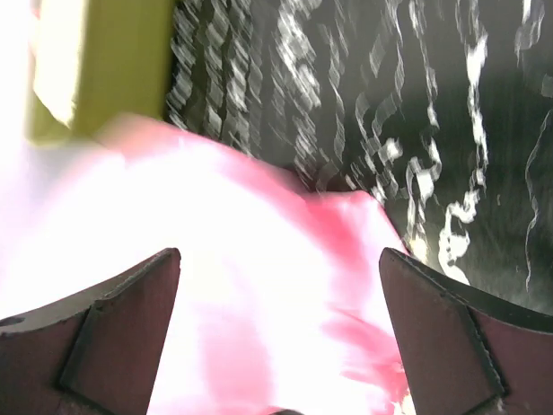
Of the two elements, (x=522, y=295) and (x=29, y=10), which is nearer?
(x=522, y=295)

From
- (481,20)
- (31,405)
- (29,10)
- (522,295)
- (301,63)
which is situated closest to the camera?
(31,405)

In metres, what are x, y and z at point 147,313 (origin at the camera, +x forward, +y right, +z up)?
(0.115, -0.042, -0.035)

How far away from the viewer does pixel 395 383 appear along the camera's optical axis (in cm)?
32.6

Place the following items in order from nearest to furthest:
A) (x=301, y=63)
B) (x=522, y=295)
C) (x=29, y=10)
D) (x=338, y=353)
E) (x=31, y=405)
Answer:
(x=31, y=405), (x=522, y=295), (x=338, y=353), (x=301, y=63), (x=29, y=10)

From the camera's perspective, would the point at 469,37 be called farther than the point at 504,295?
Yes

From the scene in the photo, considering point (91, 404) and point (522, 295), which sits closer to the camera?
point (91, 404)

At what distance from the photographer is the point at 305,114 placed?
1.433ft

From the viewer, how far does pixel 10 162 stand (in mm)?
691

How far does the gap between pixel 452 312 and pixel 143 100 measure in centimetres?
63.0

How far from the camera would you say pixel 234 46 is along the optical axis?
55.0cm

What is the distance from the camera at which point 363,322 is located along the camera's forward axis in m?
0.346

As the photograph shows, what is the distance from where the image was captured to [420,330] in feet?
0.350

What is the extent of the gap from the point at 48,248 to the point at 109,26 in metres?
0.466

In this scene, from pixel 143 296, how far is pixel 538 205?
0.951ft

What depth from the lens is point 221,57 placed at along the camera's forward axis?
1.874 feet

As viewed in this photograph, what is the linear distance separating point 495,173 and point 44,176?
0.798 meters

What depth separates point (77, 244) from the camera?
77.4cm

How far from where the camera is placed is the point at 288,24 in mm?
471

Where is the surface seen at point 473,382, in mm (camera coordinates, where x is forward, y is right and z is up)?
(77, 44, -39)

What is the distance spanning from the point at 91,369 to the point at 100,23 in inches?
23.80

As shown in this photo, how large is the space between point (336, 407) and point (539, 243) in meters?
0.247

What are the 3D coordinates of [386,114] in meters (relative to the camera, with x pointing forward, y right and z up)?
(0.361, 0.114, 0.096)
